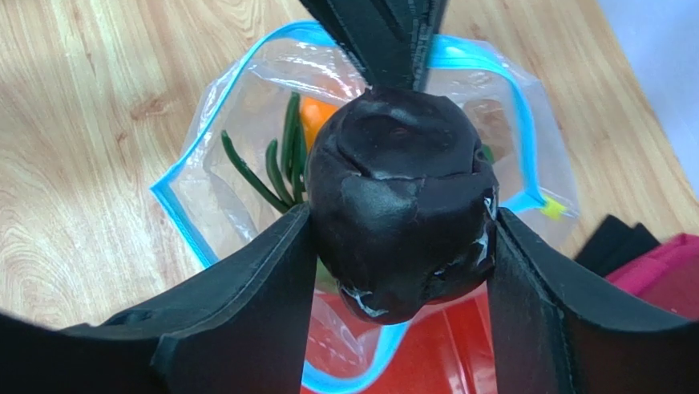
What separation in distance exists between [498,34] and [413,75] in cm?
30.1

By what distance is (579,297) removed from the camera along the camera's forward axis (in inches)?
3.23

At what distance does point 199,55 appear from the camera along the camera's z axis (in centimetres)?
44.0

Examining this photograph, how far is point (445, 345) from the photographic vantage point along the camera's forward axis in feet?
1.321

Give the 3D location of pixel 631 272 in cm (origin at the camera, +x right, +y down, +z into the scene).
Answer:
(22.1, 5.9, 38.9)

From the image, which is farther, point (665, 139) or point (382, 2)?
point (665, 139)

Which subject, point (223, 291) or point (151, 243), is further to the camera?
point (151, 243)

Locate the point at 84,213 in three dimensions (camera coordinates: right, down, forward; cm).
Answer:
(-20.0, 1.1, 41.3)

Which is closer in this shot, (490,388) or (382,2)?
(382,2)

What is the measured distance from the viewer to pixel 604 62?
1.505 feet

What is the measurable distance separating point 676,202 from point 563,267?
16.61 inches

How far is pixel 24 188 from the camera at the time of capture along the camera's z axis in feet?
1.359

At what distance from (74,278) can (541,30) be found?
44.2 cm

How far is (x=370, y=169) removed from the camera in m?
0.123

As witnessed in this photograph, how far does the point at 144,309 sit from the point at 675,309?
40.3 centimetres

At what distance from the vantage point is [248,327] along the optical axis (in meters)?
0.089

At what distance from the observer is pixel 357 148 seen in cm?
12.6
